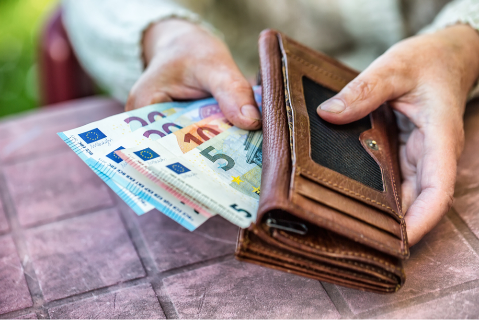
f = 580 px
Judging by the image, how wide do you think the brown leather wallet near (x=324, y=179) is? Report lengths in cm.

11.0cm

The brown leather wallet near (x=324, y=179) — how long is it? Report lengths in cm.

17.0cm

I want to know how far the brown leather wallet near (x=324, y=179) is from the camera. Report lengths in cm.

36.7cm

